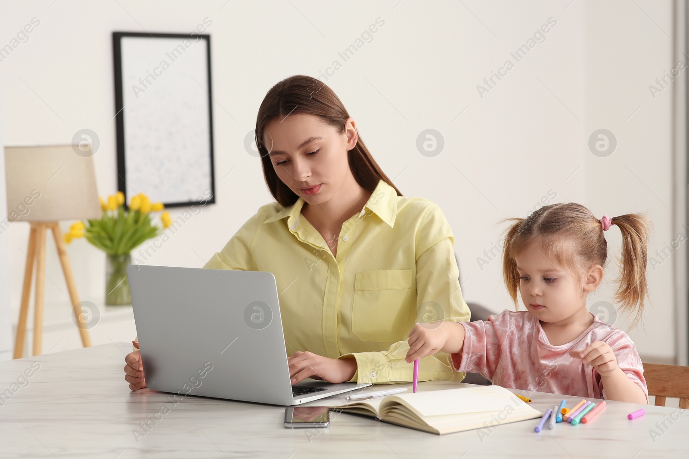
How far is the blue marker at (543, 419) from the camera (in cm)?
307.2
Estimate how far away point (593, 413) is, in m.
3.124
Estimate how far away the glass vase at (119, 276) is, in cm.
494.9
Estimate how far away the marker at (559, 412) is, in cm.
310.7
